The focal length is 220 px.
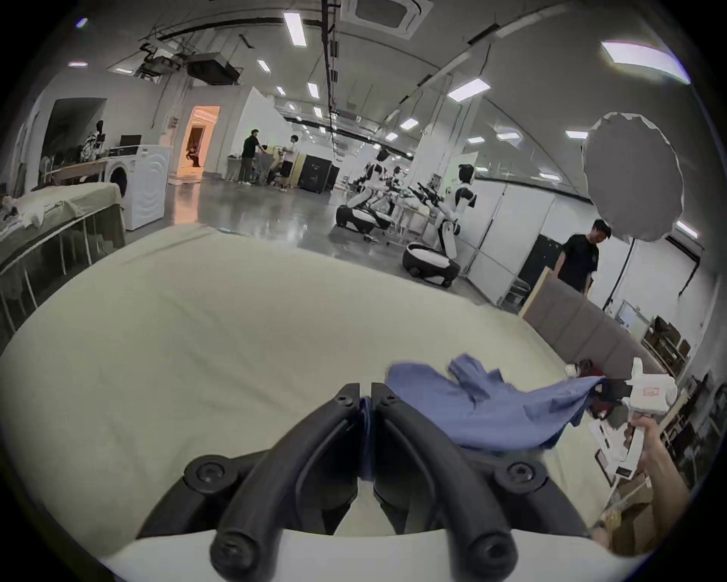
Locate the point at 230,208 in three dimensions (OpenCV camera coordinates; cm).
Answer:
(-205.5, -128.2, 274.3)

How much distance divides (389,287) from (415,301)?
0.369 feet

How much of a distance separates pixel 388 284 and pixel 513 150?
9.111 metres

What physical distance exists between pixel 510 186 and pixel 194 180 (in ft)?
23.104

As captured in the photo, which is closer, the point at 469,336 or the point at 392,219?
the point at 469,336

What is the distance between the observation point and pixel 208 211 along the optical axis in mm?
2381

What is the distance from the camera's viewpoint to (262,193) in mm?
4539

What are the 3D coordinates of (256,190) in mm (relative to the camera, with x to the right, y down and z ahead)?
(-2721, -2597, 4665)

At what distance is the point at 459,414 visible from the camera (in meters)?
0.335

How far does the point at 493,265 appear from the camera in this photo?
2.762m

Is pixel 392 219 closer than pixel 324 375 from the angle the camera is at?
No

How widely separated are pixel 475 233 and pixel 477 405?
3569 mm

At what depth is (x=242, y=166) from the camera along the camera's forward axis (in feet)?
15.888

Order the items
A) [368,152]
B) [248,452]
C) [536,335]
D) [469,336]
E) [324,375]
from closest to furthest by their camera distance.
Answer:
[248,452], [324,375], [469,336], [536,335], [368,152]

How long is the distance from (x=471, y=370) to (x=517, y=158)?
950.4 centimetres

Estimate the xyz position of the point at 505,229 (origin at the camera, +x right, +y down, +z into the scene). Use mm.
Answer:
(2070, -912, 2620)

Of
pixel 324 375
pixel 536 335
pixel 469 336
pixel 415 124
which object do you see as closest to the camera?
pixel 324 375

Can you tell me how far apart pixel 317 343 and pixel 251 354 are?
0.453 ft

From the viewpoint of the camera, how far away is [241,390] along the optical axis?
0.274 meters

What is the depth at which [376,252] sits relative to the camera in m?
2.962

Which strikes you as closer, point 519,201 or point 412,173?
point 519,201

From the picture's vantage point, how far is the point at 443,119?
4.328m

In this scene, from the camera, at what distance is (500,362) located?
600 millimetres
